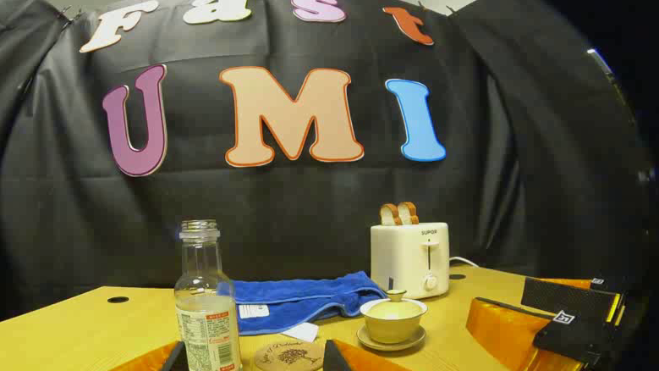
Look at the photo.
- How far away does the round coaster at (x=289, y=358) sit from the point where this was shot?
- It's about 10.9 inches away.
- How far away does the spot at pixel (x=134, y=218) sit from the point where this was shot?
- It's about 21.8 inches away.
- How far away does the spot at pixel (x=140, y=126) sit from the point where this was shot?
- It's about 22.8 inches away.
